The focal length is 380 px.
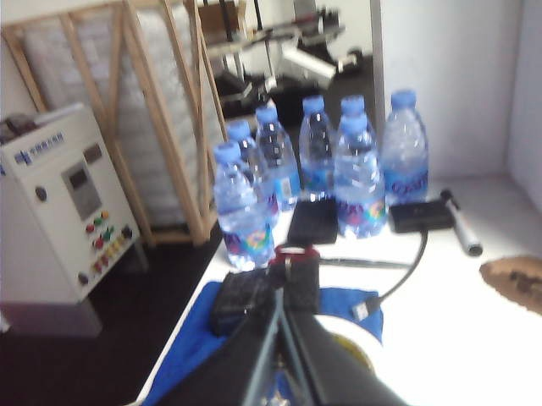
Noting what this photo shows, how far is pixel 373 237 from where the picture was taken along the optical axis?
1.735 ft

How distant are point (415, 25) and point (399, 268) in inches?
13.43

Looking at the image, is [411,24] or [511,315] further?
[411,24]

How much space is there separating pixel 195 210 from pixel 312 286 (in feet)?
5.794

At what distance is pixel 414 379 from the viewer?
0.345 metres

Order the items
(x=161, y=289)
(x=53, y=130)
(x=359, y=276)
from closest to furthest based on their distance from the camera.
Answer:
(x=359, y=276) < (x=53, y=130) < (x=161, y=289)

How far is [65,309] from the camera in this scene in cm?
168.1

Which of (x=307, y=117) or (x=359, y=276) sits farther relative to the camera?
(x=307, y=117)

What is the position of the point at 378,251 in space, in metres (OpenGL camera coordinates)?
(0.131, -0.062, -0.505)

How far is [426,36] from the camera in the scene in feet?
1.797

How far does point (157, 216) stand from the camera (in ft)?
7.140

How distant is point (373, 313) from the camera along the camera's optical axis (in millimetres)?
393

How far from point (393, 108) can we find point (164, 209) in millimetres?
1785

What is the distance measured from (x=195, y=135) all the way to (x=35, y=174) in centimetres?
89.6

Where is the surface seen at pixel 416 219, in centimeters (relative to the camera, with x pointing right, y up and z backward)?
(18.7, -2.1, -52.3)

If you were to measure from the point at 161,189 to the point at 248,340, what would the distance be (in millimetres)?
2097

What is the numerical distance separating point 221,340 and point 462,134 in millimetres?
479

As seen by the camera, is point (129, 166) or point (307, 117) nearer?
point (307, 117)

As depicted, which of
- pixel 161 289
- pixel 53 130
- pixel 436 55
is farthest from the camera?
pixel 161 289

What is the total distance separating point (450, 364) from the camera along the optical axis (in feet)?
1.150

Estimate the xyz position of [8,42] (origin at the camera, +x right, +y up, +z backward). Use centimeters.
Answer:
(-122.2, 73.4, -173.9)

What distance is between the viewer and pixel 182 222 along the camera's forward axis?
2171 millimetres

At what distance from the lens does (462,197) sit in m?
0.582
